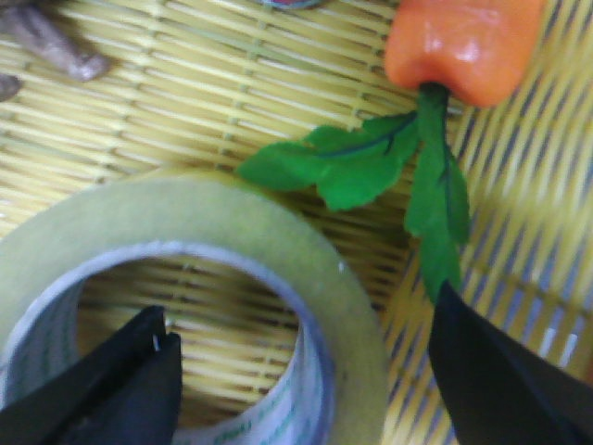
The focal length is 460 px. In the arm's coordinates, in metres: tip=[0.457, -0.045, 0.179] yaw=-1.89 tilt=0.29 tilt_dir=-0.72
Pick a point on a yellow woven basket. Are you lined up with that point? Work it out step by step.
Yellow woven basket: at (213, 79)
Where the gripper would land: (305, 337)
Error right in the image ≈ -0.024 m
Error up in the image ≈ 0.074 m
Image right, in the arm's axes = (cos(yaw), sin(yaw)) = (cos(-1.89), sin(-1.89)) = (-0.314, -0.949)
Image up, in the arm's axes = (-sin(yaw), cos(yaw)) = (0.949, -0.314)
Move = error right · image right + error up · image up = -0.024 · (-0.314, -0.949) + 0.074 · (0.949, -0.314) = (0.078, 0.000) m
Target = tip + move = (0.457, -0.045) + (0.078, 0.000) = (0.535, -0.045) m
Distance to move = √(0.078² + 0.000²) = 0.078 m
Lined up (within 0.02 m)? 0.078 ≥ 0.02, so no
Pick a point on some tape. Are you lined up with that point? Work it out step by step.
Tape: at (328, 399)
Where the gripper would land: (305, 337)
Error right in the image ≈ 0.006 m
Error up in the image ≈ -0.017 m
Image right, in the arm's axes = (cos(yaw), sin(yaw)) = (cos(-1.89), sin(-1.89)) = (-0.314, -0.949)
Image up, in the arm's axes = (-sin(yaw), cos(yaw)) = (0.949, -0.314)
Move = error right · image right + error up · image up = 0.006 · (-0.314, -0.949) + (-0.017) · (0.949, -0.314) = (-0.018, 0.000) m
Target = tip + move = (0.457, -0.045) + (-0.018, 0.000) = (0.439, -0.045) m
Distance to move = √((-0.018)² + 0.000²) = 0.018 m
Lined up (within 0.02 m)? 0.018 < 0.02, so yes
